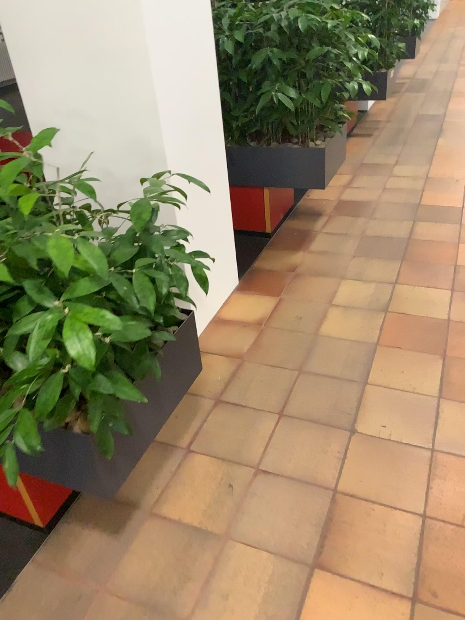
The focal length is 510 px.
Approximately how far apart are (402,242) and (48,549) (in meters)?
2.29

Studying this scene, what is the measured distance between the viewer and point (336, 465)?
5.32ft

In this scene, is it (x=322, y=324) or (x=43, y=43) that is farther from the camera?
(x=322, y=324)

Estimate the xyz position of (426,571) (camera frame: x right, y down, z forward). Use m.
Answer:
(0.50, 0.69, 1.32)

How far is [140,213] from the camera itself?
1.11 metres

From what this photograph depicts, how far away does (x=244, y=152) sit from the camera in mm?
2855

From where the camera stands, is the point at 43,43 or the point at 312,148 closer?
the point at 43,43

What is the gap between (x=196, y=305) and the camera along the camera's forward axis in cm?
226

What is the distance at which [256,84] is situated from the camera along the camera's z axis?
267 cm

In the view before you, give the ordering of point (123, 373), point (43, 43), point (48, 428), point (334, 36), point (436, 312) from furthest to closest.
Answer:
point (334, 36), point (436, 312), point (43, 43), point (123, 373), point (48, 428)

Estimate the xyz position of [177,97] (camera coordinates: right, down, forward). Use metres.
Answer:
(-0.20, -0.75, 1.86)

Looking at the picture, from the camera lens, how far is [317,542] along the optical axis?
1.41m

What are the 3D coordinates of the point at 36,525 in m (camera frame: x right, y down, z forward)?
(-0.57, 0.65, 1.51)

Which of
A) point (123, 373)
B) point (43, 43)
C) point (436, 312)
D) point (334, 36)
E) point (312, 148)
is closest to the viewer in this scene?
point (123, 373)

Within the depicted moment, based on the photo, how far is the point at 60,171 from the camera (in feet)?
5.91

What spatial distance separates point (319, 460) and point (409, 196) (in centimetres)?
234

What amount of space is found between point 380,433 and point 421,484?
0.22m

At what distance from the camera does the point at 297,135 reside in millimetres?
2721

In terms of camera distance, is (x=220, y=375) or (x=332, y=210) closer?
(x=220, y=375)

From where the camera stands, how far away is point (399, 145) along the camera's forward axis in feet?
14.4

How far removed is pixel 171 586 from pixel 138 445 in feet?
1.24

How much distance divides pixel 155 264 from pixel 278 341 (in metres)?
1.12

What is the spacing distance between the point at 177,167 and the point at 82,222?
0.95 meters
